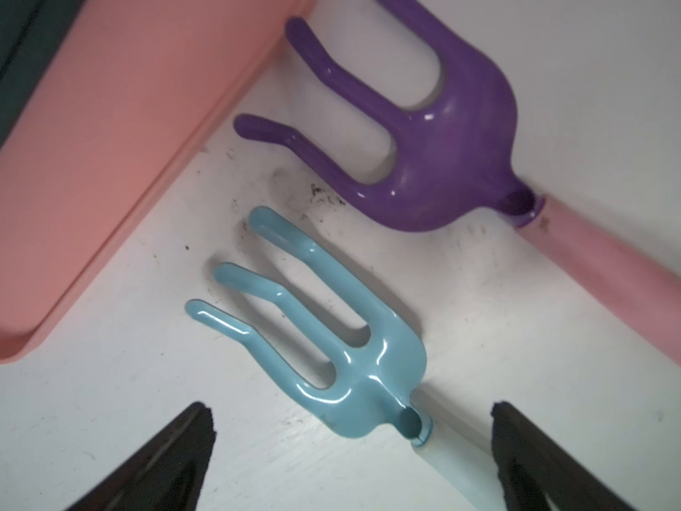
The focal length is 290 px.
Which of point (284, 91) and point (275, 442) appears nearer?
point (284, 91)

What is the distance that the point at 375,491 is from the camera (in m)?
0.16

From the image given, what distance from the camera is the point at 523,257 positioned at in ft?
0.40

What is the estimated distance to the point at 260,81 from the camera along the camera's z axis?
4.77 inches

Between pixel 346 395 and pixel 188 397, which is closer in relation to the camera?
pixel 346 395

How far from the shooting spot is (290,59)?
0.386ft

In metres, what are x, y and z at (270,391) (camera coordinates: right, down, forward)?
(-0.037, 0.068, 0.155)

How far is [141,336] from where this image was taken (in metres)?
0.16

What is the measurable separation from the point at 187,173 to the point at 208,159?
1.2 centimetres

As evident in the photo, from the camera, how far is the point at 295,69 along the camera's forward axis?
118mm

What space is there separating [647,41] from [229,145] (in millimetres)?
164

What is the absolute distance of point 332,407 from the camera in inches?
5.64

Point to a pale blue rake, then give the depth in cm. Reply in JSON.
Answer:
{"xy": [361, 367], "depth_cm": 13.8}

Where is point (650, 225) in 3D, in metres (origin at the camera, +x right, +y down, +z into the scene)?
(0.124, -0.011, 0.111)

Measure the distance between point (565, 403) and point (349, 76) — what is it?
16.7cm

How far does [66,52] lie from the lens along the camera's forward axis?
5.10 inches

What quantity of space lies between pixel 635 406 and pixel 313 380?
0.489 feet
